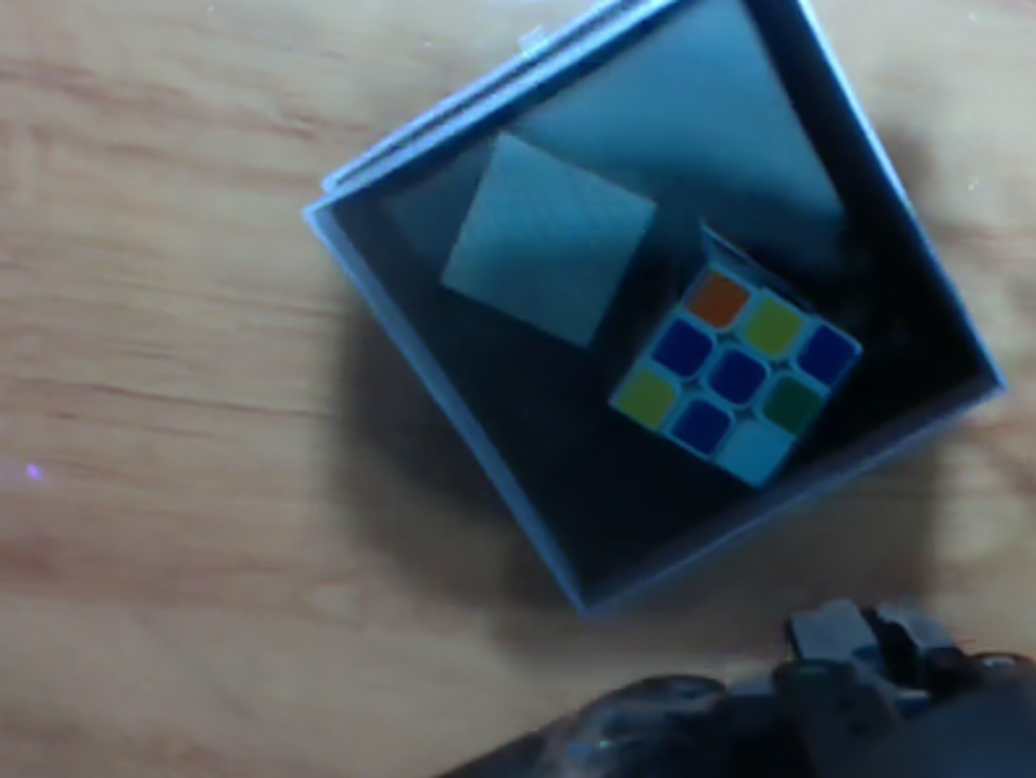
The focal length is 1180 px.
the beige block width, estimated (cm): 4.8
the puzzle cube depth from viewpoint (cm): 35.1
distance camera to the beige block (cm): 34.5
